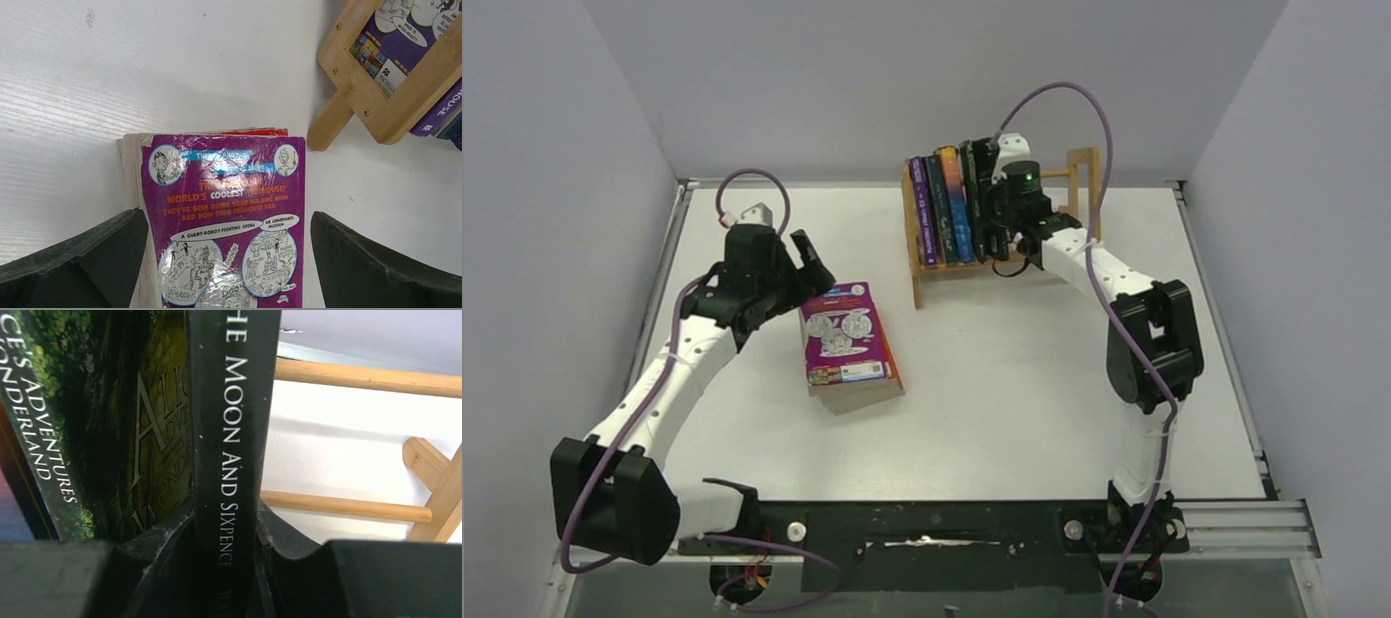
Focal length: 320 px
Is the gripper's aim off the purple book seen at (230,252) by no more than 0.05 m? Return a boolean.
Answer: False
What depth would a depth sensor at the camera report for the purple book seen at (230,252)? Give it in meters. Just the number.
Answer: 0.209
